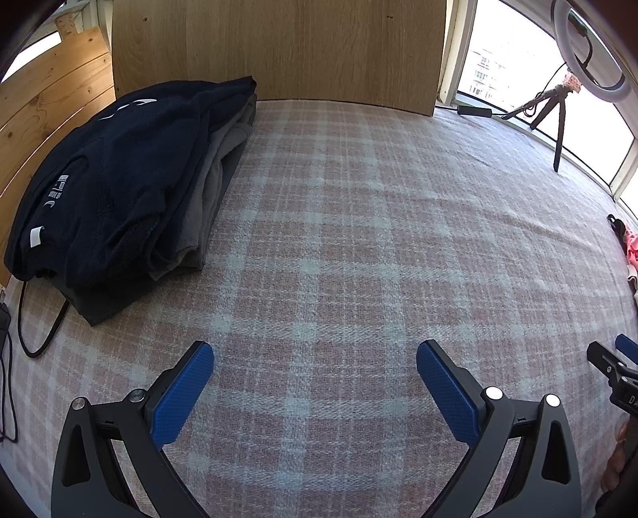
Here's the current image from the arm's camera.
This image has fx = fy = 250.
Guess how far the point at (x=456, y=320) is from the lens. Around 15.2 centimetres.
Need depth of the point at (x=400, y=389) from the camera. The depth is 12.6 centimetres.
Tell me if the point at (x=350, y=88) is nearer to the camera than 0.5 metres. Yes
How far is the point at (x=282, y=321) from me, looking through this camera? About 15.2 centimetres from the camera.
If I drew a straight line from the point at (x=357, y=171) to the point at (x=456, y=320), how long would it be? My estimate is 17.0 centimetres.
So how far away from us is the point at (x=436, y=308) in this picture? Roughly 15.9 centimetres.
